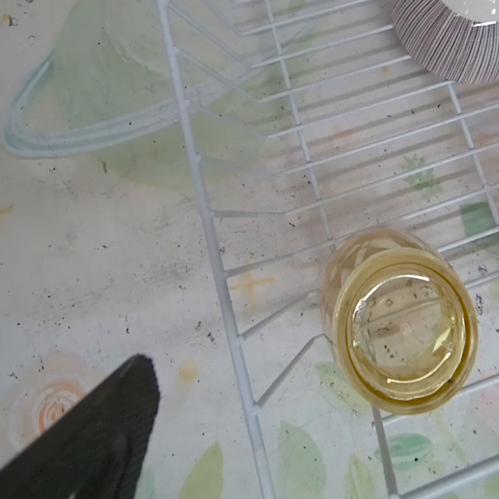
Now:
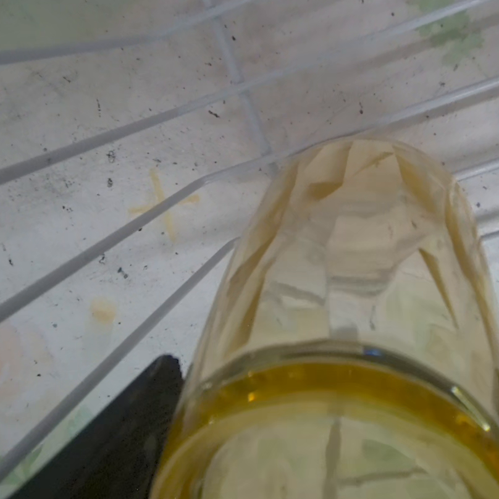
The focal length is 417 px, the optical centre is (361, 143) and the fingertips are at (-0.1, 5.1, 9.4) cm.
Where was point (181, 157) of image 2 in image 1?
[267, 251]
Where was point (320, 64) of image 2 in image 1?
[356, 197]
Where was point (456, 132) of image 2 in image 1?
[431, 237]
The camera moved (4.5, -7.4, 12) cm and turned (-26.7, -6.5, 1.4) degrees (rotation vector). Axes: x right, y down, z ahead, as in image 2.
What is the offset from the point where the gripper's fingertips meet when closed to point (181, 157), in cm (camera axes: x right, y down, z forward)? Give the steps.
In image 1: (267, 251)
Lens distortion: small
With the camera's turn undone = (267, 251) rotated by (26.7, 6.5, -1.4) degrees = (317, 54)
Disparity in x = 317 − 181 = 136 px
Pixels from centre = 317 − 361 = -44 px
Depth = (focal length × move right − pixels from centre × move ahead) / disparity = (417 × 4.5 − (-44) × 12) / 136 = (1876.5 − (-528)) / 136 = 2404.5 / 136 = 17.7 cm
Right of the camera = (x − centre x) × depth / focal length = (181 − 361) × 17.7 / 417 = -7.6 cm
Down from the camera = (y − centre y) × depth / focal length = (157 − 143) × 17.7 / 417 = 0.6 cm
Offset = (right, down, depth) − fingertips = (-7.6, 0.6, 17.7) − (-0.1, 5.1, 9.4) = (-7.5, -4.5, 8.3) cm
Between the fingers? no
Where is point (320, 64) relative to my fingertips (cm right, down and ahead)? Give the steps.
In image 1: (356, 197)
Lens distortion: small
With the camera's turn undone = (356, 197) rotated by (26.7, 6.5, -1.4) degrees = (404, -4)
Disparity in x = 404 − 320 = 84 px
Pixels from centre = 404 − 361 = 43 px
Depth = (focal length × move right − pixels from centre × move ahead) / disparity = (417 × 4.5 − 43 × 12) / 84 = (1876.5 − 516) / 84 = 1360.5 / 84 = 16.2 cm
Right of the camera ≈ -1.6 cm
Down from the camera ≈ -2.9 cm
Offset = (right, down, depth) − fingertips = (-1.6, -2.9, 16.2) − (-0.1, 5.1, 9.4) = (-1.5, -8.0, 6.8) cm
Between the fingers? no
